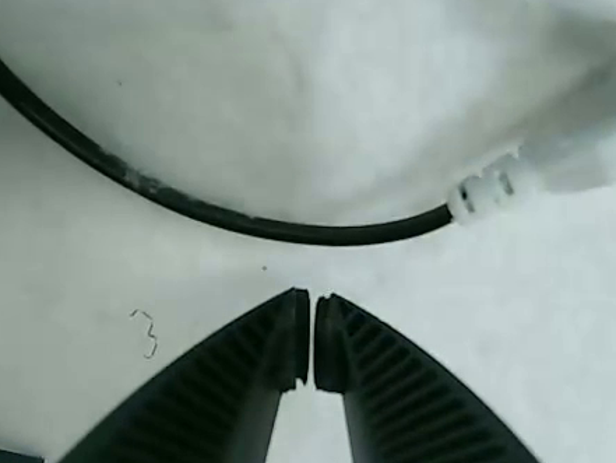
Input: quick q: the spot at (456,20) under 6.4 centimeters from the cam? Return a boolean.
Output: false
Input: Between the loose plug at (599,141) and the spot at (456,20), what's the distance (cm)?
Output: roughly 3.4 centimeters
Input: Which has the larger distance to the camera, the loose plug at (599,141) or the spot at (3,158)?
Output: the spot at (3,158)
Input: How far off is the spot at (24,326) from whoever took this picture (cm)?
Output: roughly 16.3 centimeters
